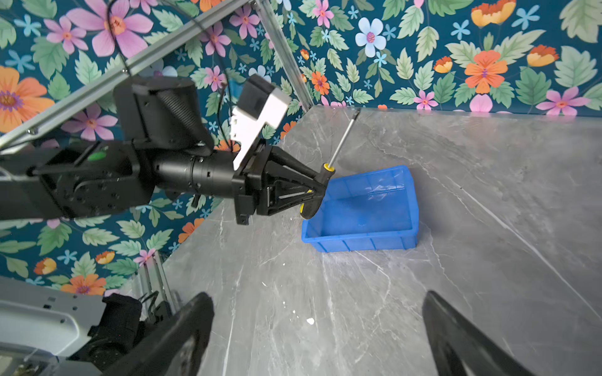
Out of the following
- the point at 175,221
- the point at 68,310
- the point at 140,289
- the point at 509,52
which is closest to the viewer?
the point at 68,310

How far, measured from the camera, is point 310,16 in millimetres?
621

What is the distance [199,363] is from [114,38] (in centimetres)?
70.5

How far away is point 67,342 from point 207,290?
21.6 centimetres

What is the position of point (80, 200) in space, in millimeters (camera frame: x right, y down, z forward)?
(-232, 18, 208)

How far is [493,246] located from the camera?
11.93 inches

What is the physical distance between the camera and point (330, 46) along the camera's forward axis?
2.106 ft

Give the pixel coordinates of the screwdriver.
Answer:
(342,139)

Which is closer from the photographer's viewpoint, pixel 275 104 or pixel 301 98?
pixel 275 104

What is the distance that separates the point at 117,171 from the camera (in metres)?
0.220

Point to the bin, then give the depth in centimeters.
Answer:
(358, 242), 35.7 centimeters

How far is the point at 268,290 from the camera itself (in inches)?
16.45

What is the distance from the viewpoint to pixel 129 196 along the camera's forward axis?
0.730ft

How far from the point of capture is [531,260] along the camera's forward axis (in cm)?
27.5

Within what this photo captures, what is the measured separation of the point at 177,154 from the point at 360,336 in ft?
1.099

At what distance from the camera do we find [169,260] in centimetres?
62.0

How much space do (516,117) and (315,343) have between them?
0.545 metres

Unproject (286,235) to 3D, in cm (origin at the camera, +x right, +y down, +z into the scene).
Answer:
(-6.3, 11.7, 48.7)

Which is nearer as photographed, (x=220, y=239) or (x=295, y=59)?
(x=220, y=239)
